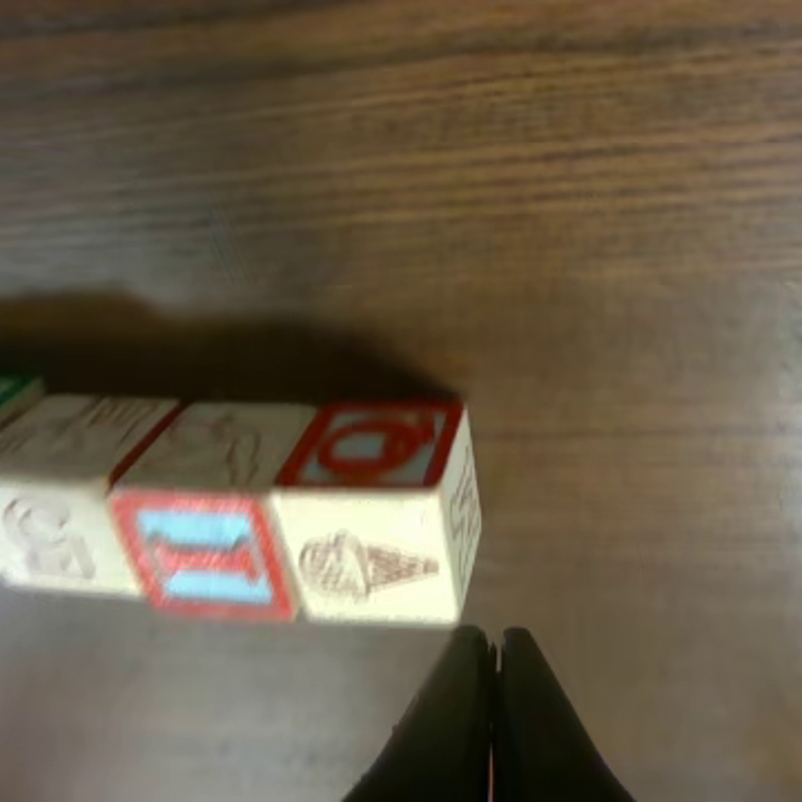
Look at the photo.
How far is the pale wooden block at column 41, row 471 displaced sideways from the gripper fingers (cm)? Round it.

8 left

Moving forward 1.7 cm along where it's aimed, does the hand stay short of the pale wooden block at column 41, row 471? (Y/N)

Y.

